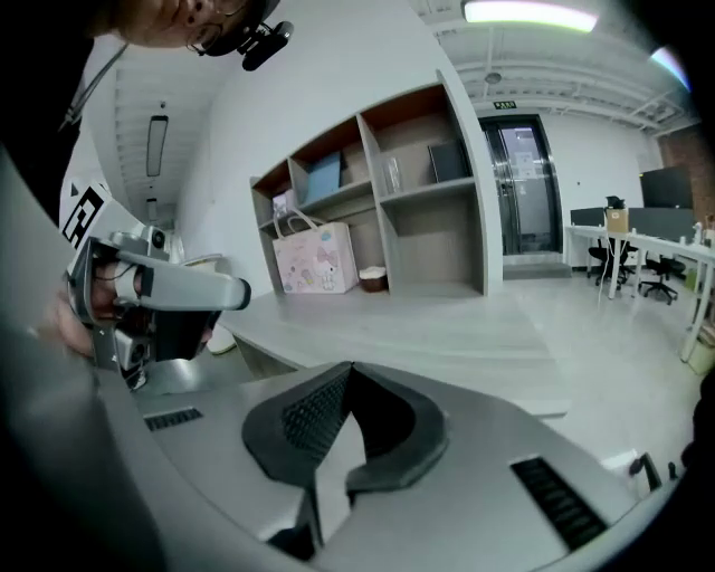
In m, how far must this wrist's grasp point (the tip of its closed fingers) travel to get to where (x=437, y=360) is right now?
0.167

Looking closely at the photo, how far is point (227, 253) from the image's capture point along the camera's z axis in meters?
1.295

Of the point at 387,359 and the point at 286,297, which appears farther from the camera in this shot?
the point at 286,297

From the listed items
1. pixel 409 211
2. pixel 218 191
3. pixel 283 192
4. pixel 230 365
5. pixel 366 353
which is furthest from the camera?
pixel 218 191

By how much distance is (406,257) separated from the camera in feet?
1.831

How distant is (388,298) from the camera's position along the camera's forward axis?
470mm

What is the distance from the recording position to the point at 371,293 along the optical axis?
545mm

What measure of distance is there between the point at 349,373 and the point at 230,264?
5.504ft

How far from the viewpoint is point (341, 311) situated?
444 millimetres

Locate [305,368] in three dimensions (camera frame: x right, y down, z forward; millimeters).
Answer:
(-82, 137, 245)

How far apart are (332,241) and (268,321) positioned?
32.6 centimetres

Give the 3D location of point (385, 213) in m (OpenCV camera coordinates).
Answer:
(0.083, -0.196, 0.460)

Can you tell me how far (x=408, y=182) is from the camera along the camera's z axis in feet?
1.570

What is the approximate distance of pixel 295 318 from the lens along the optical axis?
1.447ft

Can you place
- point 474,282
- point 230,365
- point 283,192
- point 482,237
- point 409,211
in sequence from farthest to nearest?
point 230,365
point 283,192
point 409,211
point 474,282
point 482,237

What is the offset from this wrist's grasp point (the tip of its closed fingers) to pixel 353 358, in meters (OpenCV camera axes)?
(0.002, 0.067, 0.144)

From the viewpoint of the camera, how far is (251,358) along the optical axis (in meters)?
0.652

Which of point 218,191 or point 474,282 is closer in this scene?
point 474,282

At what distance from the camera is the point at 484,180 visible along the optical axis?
1.175 feet

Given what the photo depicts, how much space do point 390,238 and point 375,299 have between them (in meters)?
0.186

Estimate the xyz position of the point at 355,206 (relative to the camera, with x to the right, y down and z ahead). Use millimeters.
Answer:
(-4, -277, 581)

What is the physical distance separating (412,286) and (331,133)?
0.574 metres

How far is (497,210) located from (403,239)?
0.301 metres

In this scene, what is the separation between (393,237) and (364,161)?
0.306 metres

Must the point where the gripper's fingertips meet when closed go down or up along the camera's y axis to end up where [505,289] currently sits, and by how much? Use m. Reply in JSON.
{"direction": "up", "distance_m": 0.032}

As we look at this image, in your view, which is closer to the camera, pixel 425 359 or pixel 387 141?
pixel 425 359

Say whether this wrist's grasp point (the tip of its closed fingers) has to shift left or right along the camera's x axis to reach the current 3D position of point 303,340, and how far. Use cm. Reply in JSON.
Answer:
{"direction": "left", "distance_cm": 10.3}
